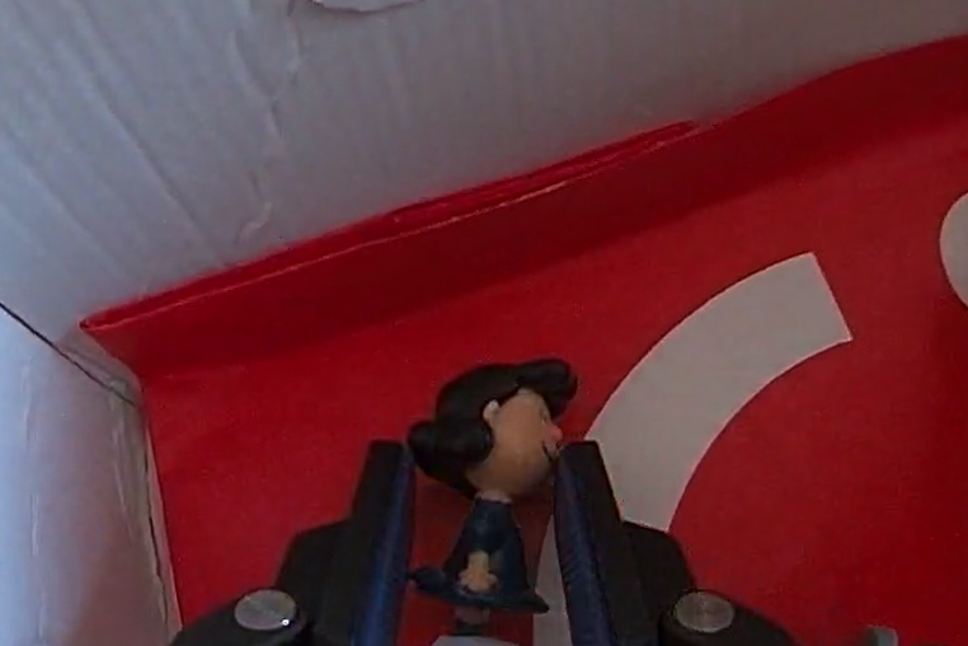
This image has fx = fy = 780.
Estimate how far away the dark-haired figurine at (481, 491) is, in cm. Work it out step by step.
Physical size ≈ 4.4 cm
Opposite edges: (462, 637), (498, 364)
Apparent size = √((498 - 462)² + (637 - 364)²) = 275 px
Depth = focal length · physical size / apparent size = 780 · 4.4 / 275 = 12.5 cm
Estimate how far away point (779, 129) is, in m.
0.14
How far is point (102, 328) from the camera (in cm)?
12.6
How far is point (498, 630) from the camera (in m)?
0.12
